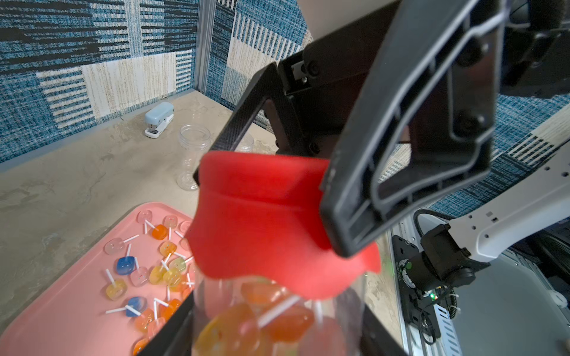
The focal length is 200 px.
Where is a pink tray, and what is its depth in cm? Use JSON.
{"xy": [64, 324], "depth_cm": 22.6}
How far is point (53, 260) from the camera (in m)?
0.262
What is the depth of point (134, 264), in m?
0.283
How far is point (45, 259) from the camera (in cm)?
25.9
